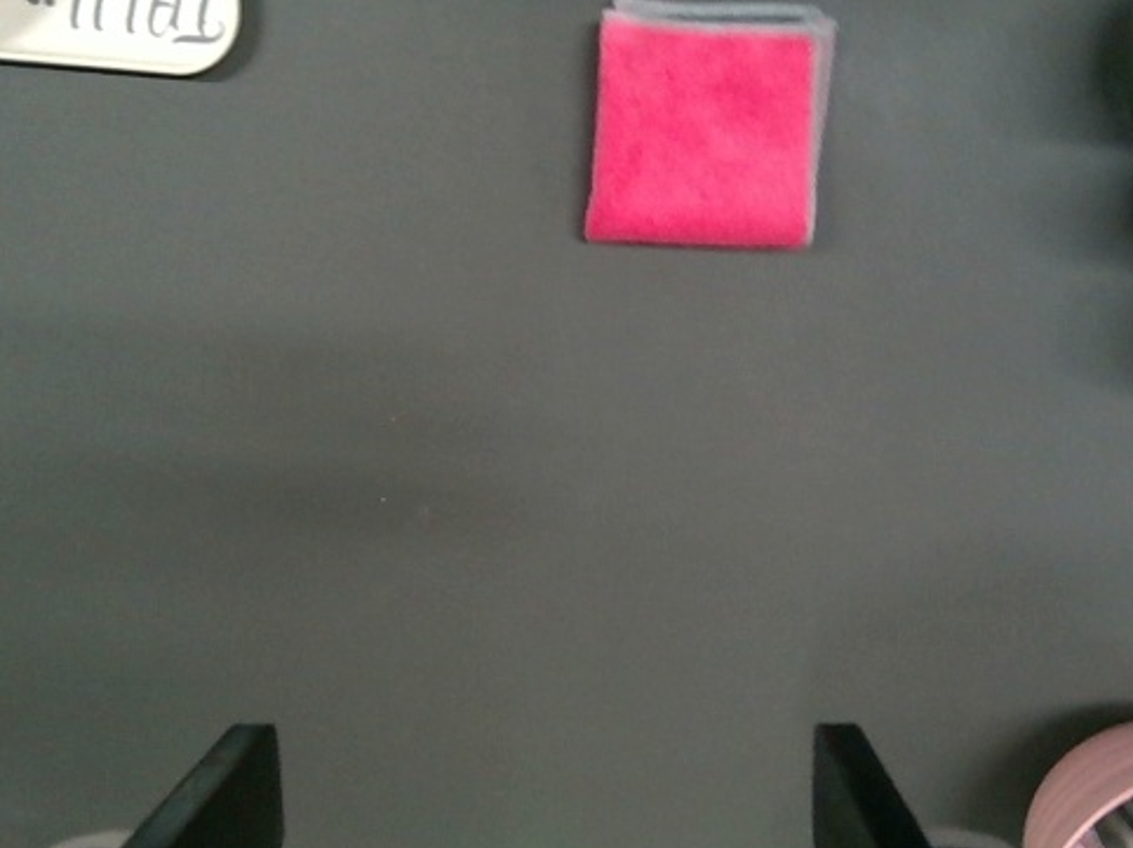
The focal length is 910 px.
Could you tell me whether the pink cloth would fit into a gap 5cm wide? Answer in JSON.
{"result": false}
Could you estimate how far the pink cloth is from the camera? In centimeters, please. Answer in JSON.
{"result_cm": 46.2}
